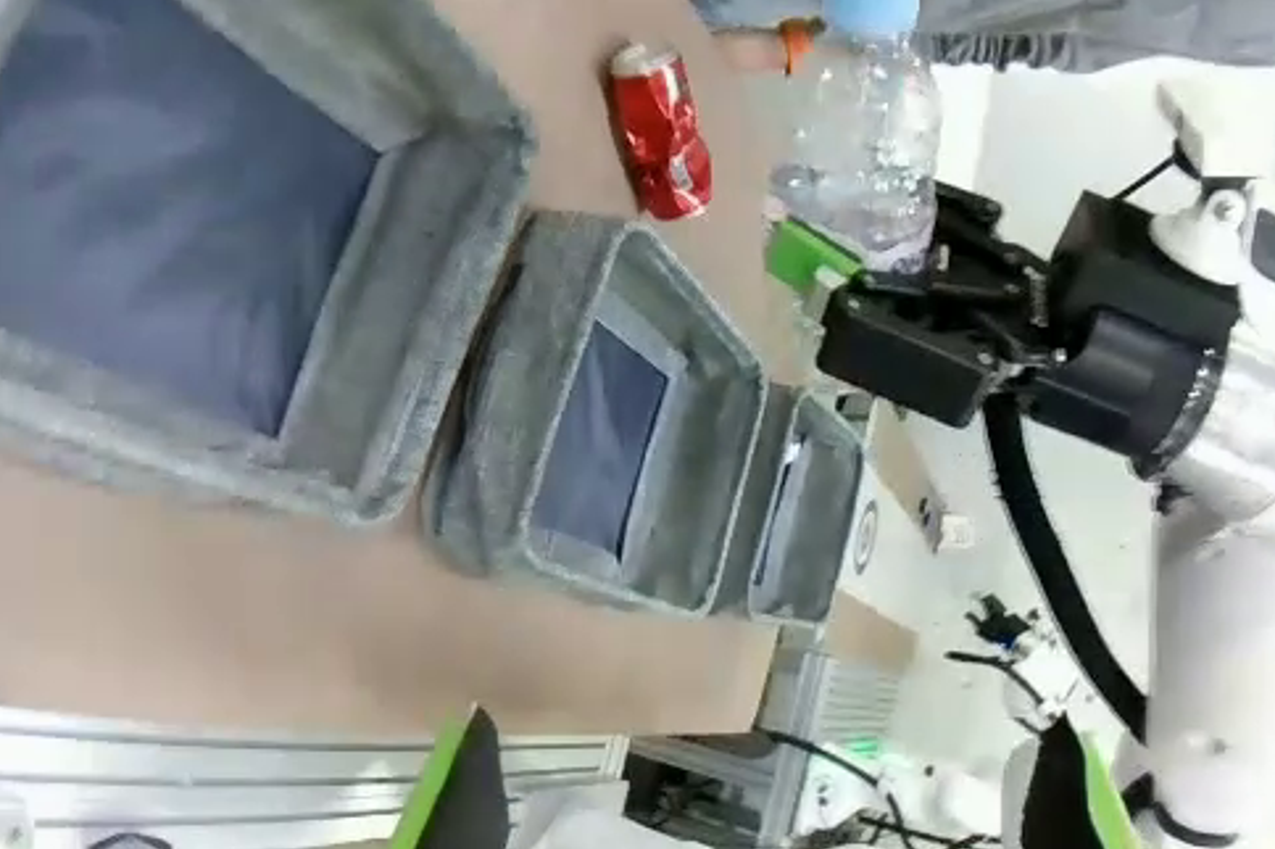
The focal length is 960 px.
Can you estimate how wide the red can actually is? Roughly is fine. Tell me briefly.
Around 2 in across.

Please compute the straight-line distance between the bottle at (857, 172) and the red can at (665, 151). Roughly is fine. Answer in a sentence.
It's about 15 in.

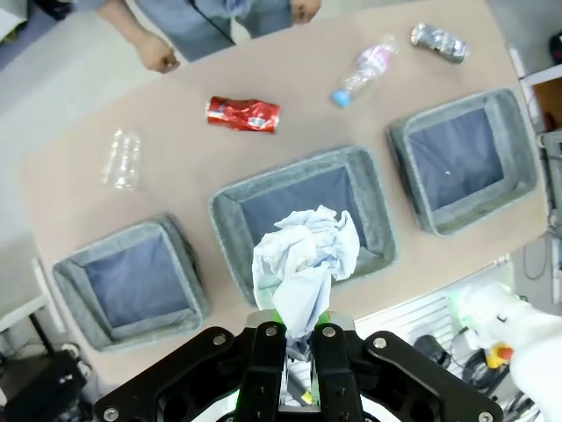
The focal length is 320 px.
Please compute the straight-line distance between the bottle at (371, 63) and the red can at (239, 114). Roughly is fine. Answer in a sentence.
It's about 10 in.

